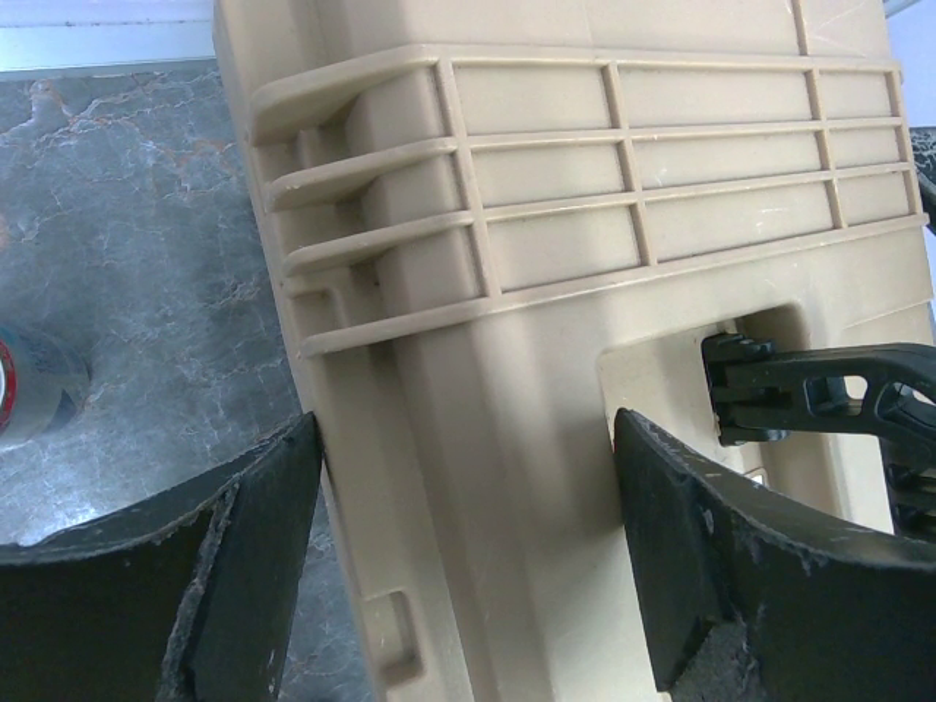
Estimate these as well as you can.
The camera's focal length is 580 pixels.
> Give me the depth of the black side latch at (768,394). Give it in inches. Number only.
6.7
> Along the line the hand is pointing, how far ahead of the fingertips does the can lie in inches? Number only.
1.5
> left or right for the black side latch at (768,394)
right
